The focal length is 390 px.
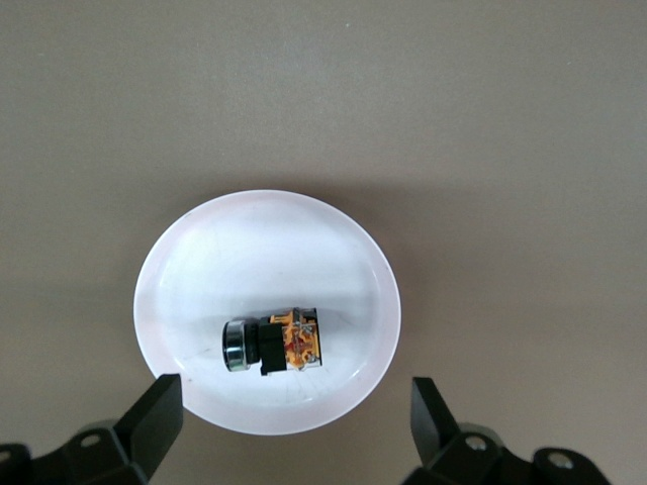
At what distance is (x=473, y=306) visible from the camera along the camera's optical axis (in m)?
0.293

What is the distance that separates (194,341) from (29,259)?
0.129 meters

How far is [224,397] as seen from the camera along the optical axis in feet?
0.984

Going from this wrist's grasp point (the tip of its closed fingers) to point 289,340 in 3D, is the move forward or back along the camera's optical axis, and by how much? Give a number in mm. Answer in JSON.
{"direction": "forward", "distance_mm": 101}

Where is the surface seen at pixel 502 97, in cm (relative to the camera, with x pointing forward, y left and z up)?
(25.8, -11.7, 9.7)

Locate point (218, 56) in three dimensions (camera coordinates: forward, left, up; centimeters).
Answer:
(24.7, 6.8, 12.0)

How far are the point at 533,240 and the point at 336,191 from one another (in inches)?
5.82

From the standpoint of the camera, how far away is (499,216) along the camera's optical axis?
27.7 centimetres

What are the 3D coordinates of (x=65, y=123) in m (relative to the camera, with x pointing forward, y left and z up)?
(0.254, 0.171, 0.079)

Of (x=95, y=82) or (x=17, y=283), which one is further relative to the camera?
(x=17, y=283)

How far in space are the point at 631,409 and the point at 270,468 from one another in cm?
30.1

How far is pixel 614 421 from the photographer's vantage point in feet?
1.051

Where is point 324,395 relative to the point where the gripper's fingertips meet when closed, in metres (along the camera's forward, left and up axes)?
(0.138, -0.009, -0.057)

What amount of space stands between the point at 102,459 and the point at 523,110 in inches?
11.32

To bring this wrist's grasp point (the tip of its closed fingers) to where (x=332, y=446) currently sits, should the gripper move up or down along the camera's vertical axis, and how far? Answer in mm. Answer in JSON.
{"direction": "down", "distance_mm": 106}

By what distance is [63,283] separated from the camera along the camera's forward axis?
280 mm

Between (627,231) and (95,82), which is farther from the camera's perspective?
(627,231)

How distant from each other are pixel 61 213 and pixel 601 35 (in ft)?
1.241

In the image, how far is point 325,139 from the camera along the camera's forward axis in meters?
0.261

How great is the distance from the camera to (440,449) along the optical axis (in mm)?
112

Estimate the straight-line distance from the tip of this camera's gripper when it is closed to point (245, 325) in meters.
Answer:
0.121

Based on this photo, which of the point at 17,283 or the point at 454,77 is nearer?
the point at 454,77

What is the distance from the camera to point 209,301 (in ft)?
0.933

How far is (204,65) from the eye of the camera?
0.248 m

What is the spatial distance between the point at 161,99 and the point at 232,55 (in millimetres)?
54
